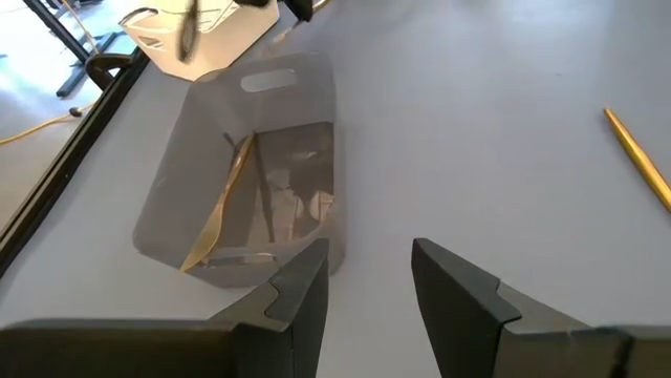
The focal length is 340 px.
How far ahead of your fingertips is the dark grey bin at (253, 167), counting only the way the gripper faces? roughly 24.0cm
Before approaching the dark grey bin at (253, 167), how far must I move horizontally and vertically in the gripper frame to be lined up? left: 9.9cm / down: 4.0cm
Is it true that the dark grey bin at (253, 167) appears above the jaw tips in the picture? yes
